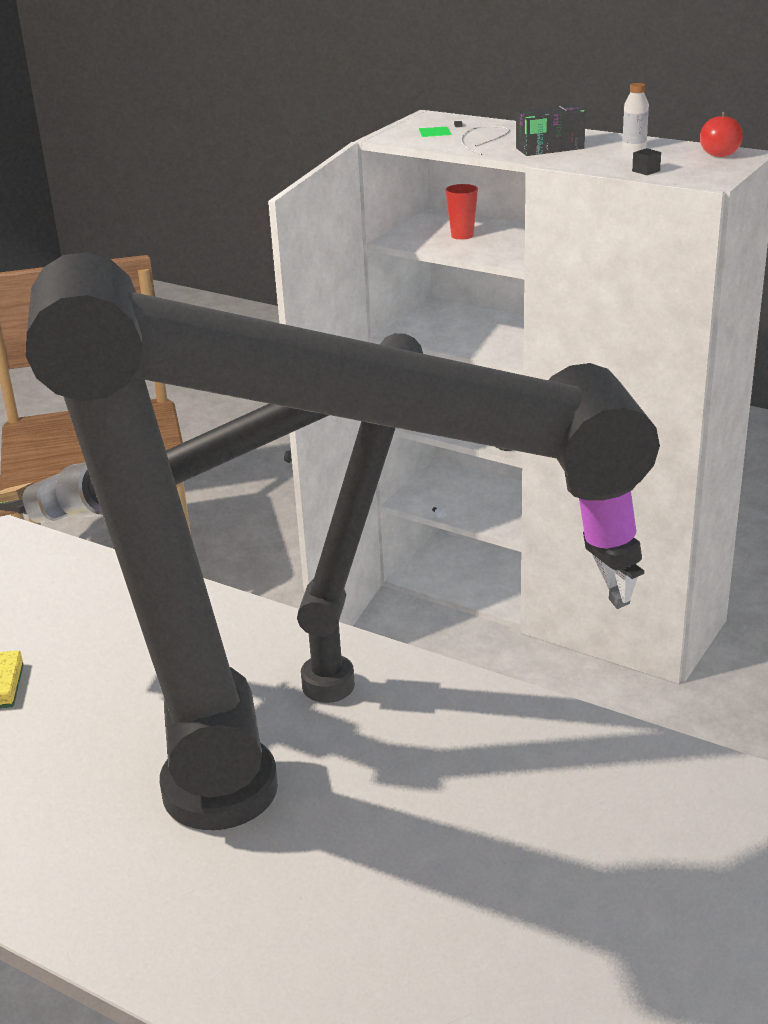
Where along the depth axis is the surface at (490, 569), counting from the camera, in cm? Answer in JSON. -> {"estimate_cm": 354}
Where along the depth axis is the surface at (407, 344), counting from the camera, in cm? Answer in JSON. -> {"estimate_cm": 154}
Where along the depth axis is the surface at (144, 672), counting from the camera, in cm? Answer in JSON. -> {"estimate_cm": 186}
